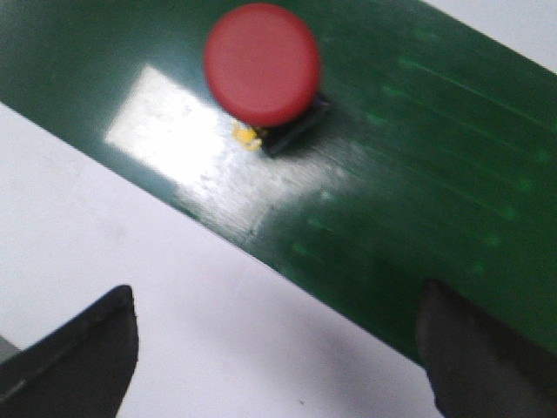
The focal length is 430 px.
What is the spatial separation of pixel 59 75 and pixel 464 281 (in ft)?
0.722

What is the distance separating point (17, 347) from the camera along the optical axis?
0.290 meters

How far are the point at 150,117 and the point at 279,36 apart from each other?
138 mm

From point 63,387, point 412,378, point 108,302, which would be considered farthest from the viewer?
point 412,378

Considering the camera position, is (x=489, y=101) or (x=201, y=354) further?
(x=201, y=354)

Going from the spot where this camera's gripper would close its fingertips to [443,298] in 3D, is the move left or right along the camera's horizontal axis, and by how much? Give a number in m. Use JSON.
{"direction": "right", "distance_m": 0.036}

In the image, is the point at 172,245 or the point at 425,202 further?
the point at 172,245

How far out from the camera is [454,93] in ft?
0.660

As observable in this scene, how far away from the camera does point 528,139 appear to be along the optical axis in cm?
19.8

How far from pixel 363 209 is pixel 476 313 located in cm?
11.2

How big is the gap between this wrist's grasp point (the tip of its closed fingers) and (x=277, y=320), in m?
0.166

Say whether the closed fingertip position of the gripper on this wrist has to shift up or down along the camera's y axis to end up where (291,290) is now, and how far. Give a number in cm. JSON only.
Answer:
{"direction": "down", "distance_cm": 2.7}

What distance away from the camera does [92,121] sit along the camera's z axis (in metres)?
0.214

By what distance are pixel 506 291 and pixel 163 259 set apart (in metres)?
0.199

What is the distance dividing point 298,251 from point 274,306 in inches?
3.29

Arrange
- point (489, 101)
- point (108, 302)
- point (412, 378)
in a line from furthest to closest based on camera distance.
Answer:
point (412, 378) > point (489, 101) > point (108, 302)

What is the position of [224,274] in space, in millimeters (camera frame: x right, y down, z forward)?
(-33, 49, 279)

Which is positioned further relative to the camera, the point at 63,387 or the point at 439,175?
the point at 439,175

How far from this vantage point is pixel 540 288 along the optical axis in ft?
0.649

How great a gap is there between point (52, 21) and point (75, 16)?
1.2cm

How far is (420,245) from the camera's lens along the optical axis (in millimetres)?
202

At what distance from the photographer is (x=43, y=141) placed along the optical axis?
28.8 centimetres

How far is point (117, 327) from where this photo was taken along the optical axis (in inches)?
3.93

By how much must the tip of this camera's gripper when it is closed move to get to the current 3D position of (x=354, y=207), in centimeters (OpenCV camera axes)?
(3.5, -2.8, 8.8)

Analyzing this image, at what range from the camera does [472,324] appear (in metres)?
0.089

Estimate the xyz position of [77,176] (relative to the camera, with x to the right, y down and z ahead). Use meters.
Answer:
(-0.132, -0.015, 0.286)

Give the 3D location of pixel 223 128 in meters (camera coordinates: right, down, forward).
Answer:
(-0.026, -0.034, 0.209)
